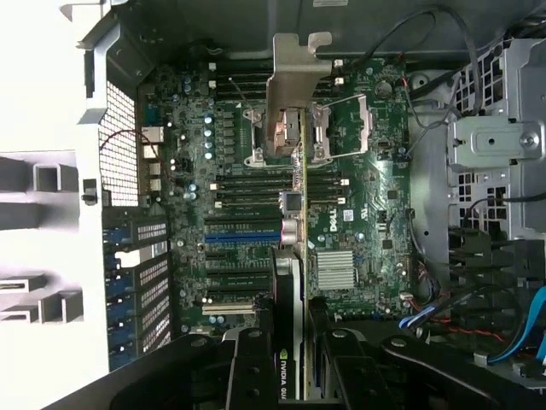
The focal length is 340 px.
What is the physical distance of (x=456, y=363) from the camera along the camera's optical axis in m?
0.089

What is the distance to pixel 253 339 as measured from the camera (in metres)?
0.104

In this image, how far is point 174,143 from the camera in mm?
390

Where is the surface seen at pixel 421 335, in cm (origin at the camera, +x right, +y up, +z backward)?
(15.1, -12.8, -33.9)

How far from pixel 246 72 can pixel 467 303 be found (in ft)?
1.125

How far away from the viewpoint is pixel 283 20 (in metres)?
0.317

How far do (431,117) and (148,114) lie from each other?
0.336 metres

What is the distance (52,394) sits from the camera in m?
0.411

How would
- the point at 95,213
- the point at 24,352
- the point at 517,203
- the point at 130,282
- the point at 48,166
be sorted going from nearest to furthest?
the point at 95,213 < the point at 130,282 < the point at 517,203 < the point at 48,166 < the point at 24,352

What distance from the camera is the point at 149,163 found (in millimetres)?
379

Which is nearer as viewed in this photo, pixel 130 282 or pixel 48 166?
pixel 130 282

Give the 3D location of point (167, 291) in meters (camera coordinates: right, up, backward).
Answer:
(-0.117, -0.092, -0.376)

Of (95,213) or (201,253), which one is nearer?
(95,213)

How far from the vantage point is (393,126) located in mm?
394

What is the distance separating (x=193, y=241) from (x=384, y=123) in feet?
0.863

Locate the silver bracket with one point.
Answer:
(295,78)

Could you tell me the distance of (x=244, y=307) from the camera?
382 millimetres

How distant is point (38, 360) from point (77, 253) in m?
0.142
